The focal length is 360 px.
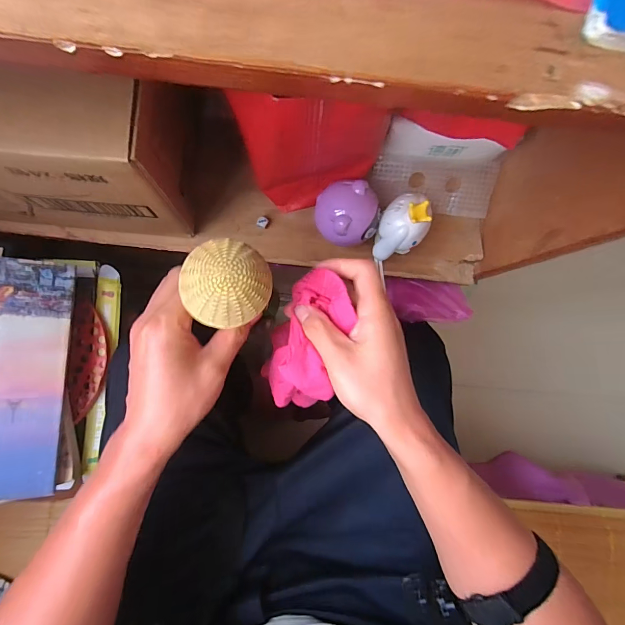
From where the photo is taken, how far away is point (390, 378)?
271 millimetres

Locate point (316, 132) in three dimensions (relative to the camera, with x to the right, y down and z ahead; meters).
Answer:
(0.003, -0.134, 0.272)

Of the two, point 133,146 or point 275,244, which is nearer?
point 133,146

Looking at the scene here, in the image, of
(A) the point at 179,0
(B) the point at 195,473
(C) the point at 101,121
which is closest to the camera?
(A) the point at 179,0

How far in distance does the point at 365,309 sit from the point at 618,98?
0.598ft

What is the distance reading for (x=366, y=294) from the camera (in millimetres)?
295

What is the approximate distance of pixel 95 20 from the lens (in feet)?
0.433

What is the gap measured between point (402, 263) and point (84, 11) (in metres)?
0.380

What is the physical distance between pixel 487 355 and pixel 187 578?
54.95 inches

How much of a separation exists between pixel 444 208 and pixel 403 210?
8.9cm

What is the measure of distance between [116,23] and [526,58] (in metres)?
0.155

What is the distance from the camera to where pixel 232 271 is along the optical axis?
0.781 feet

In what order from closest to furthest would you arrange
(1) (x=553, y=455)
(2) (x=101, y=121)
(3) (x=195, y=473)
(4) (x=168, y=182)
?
(2) (x=101, y=121) < (4) (x=168, y=182) < (3) (x=195, y=473) < (1) (x=553, y=455)

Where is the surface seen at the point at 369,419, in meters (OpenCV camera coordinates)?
(0.044, 0.084, 0.279)

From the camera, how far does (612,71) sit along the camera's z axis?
0.478ft

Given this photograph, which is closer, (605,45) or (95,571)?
(605,45)

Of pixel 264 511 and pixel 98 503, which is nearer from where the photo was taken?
pixel 98 503

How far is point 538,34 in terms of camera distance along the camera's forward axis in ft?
0.472

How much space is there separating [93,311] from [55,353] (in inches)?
2.79

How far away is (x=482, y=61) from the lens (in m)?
0.143

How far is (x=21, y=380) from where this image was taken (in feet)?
1.250

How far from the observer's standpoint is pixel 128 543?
26.3 cm

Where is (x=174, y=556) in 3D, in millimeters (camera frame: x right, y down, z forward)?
(-136, 240, 342)
